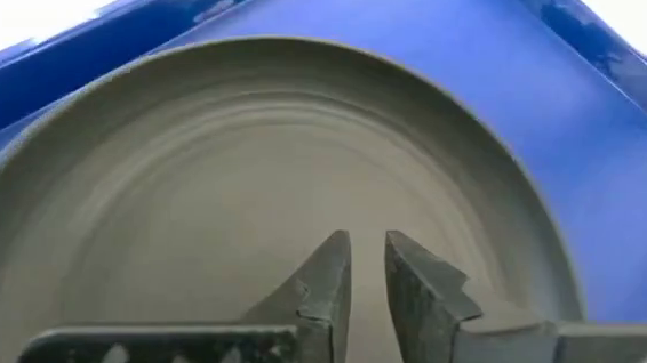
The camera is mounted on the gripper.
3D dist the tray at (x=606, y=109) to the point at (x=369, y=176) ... 214 millimeters.
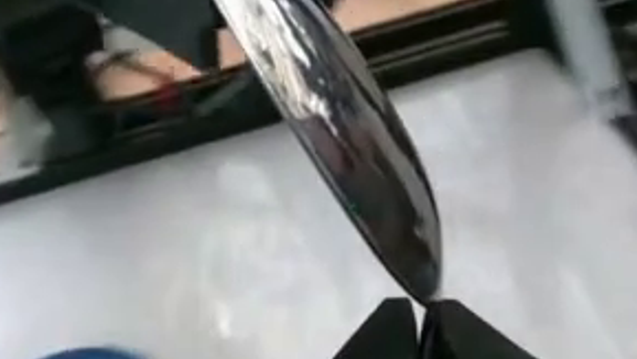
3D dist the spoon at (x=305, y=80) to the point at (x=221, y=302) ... 350 millimeters.
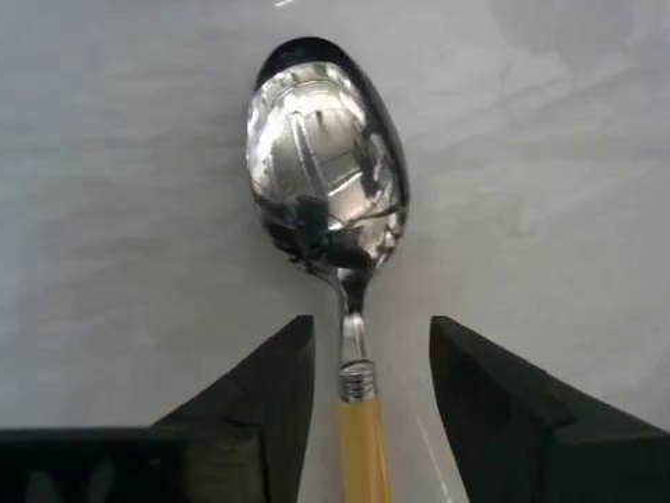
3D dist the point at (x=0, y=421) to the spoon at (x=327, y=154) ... 96 millimeters.
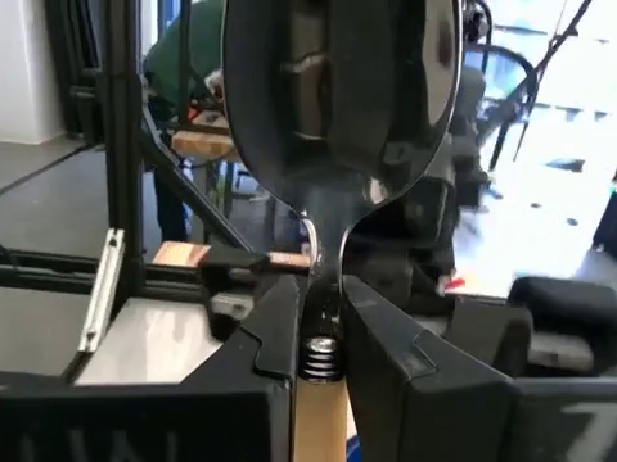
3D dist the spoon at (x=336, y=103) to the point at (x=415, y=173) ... 26 millimeters.
